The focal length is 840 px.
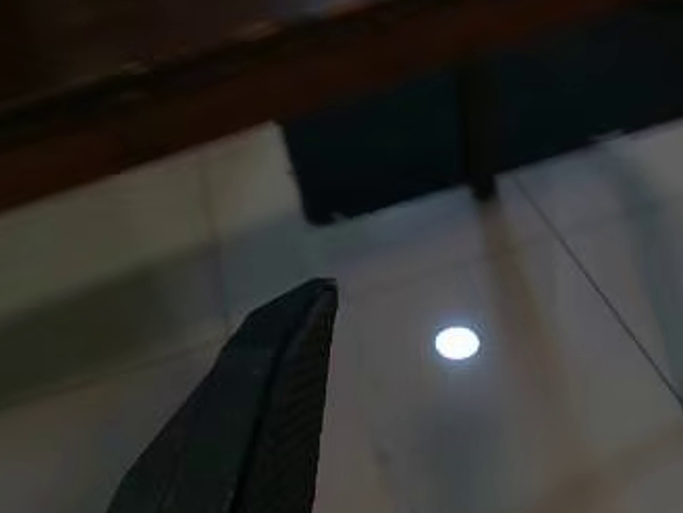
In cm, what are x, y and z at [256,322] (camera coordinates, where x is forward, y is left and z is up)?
(10.0, 0.9, -0.7)

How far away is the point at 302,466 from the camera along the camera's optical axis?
94 millimetres

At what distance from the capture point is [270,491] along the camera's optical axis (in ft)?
0.278

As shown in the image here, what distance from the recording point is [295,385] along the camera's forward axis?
0.092 meters

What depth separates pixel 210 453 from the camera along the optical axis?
8.0 centimetres

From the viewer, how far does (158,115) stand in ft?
1.696

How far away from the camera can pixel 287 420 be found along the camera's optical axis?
0.089 m

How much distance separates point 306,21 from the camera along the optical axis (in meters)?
0.514

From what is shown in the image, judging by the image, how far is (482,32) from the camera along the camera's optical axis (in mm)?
560

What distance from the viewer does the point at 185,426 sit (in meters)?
0.084
